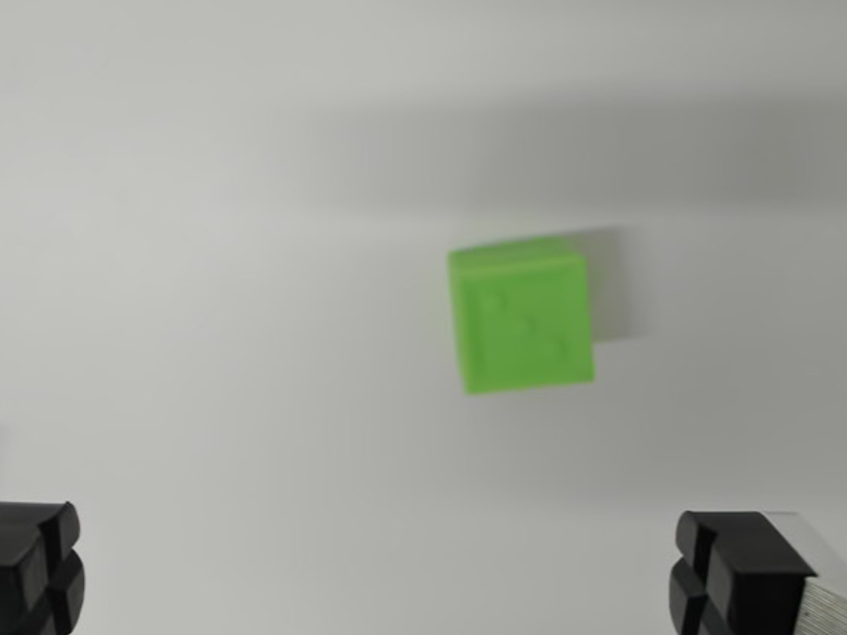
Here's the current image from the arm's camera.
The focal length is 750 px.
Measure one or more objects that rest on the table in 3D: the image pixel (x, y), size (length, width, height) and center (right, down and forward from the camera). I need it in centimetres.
green cube: [522, 310], [5.7, 5.5, 5.3], [4.1, -0.4, 33.7] cm

